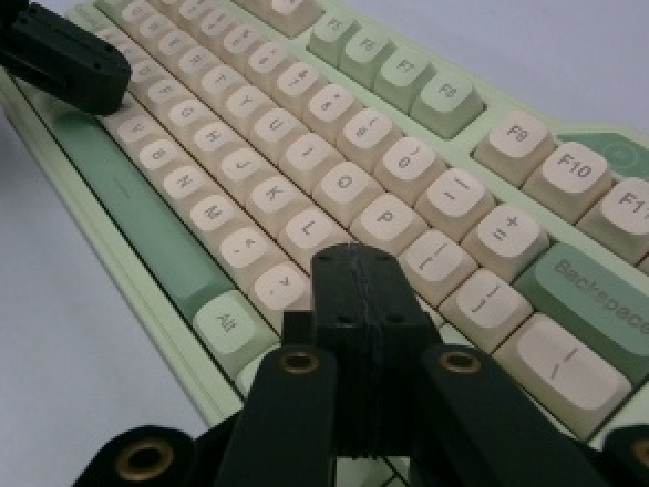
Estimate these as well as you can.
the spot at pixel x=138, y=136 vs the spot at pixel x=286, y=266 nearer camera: The spot at pixel x=286, y=266.
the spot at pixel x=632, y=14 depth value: 22.4 centimetres.
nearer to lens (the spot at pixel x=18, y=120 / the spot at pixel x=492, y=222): The spot at pixel x=492, y=222.
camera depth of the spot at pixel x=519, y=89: 20.8 centimetres.
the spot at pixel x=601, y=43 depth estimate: 21.7 centimetres.
